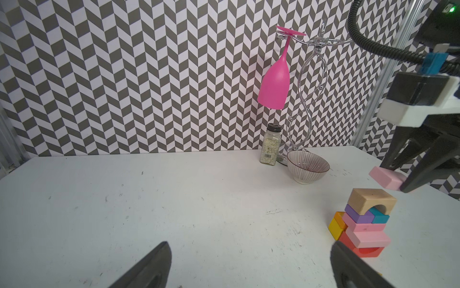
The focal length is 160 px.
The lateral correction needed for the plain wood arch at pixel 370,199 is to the right.
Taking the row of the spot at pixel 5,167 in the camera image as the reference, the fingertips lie below it.
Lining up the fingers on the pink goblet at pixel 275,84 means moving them 7.9 centimeters right and 5.9 centimeters up.
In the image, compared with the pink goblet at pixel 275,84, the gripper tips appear lower.
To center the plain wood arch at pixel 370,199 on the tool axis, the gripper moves 19.2 centimeters right and 7.7 centimeters down.
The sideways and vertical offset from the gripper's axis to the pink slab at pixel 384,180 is 19.2 centimeters right and 3.8 centimeters down.
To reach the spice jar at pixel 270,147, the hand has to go right.
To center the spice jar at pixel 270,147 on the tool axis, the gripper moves 7.3 centimeters right and 10.3 centimeters down.
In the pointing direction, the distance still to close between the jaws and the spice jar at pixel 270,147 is 38.6 centimeters.
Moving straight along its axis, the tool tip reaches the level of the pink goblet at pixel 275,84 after 40.5 centimeters.
